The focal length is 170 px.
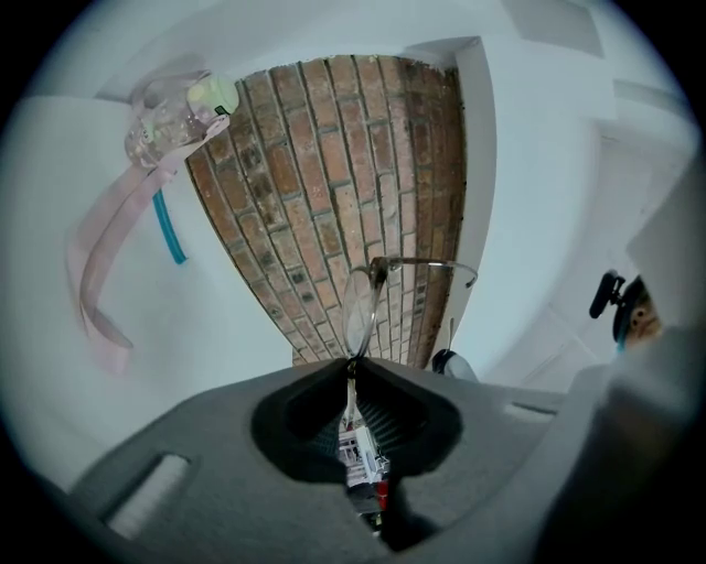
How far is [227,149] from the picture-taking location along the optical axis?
25.1 cm

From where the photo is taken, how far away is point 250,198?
32.6cm

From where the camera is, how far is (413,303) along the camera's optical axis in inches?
27.54

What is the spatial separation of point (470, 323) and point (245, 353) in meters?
0.852

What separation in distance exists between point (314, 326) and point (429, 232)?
0.530 m

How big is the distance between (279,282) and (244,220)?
0.197 metres

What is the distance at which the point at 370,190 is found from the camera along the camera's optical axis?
38.9 centimetres

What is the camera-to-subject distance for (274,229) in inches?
15.00

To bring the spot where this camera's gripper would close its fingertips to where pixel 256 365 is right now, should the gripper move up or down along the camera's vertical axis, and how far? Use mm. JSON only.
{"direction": "down", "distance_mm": 170}

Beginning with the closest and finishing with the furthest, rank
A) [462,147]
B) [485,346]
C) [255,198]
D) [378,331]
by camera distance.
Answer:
[255,198], [462,147], [378,331], [485,346]

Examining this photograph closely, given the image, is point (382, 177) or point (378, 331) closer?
point (382, 177)

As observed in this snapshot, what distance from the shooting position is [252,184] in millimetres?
310

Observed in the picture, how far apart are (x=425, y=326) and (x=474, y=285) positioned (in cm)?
42.6

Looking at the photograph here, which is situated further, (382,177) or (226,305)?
(382,177)

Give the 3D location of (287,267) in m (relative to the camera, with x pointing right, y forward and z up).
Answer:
(-0.185, 0.447, 0.038)

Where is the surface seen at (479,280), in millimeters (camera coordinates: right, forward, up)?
(422, 483, 2)

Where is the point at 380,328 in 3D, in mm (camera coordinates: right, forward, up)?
(122, 744, -222)

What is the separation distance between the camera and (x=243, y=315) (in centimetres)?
38.9

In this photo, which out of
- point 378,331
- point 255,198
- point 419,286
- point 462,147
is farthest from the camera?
point 378,331

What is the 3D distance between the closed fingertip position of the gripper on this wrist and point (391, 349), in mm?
883

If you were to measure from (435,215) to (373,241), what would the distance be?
8.69 inches

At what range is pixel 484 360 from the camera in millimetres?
960

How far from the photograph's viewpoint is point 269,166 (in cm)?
30.1

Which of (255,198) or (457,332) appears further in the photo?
(457,332)

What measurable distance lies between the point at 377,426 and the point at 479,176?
1.760 feet

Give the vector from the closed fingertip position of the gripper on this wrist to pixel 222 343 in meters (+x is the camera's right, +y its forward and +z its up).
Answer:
(-0.282, 0.174, -0.078)

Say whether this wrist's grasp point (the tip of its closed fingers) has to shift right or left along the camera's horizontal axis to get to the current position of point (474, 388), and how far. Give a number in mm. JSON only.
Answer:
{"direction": "right", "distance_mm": 43}
